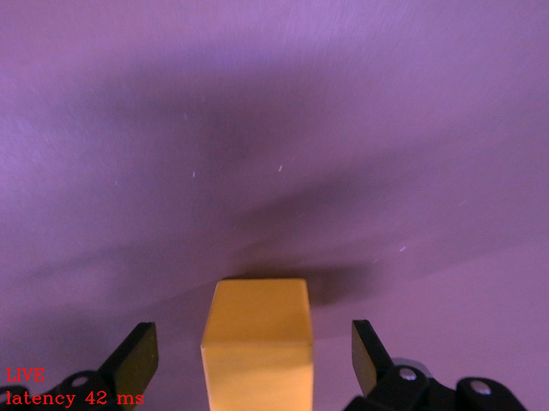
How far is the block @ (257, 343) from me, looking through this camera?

5.9 inches

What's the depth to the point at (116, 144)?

6.4 inches

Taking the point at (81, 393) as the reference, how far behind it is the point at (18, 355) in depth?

4.6 inches

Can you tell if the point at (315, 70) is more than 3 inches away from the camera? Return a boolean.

True

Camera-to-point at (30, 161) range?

6.6 inches

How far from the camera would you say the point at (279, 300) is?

6.9 inches

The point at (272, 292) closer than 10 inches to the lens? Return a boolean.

True

